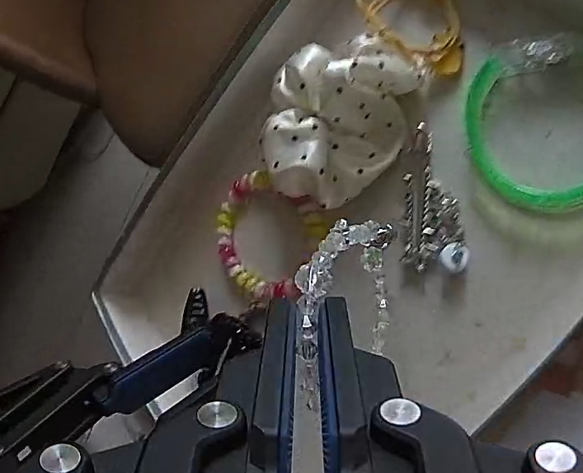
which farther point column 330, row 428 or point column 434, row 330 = point column 434, row 330
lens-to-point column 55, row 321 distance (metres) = 1.40
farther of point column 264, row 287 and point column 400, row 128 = point column 264, row 287
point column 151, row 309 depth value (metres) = 0.32
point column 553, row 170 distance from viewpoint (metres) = 0.19
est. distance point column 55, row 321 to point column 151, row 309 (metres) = 1.26
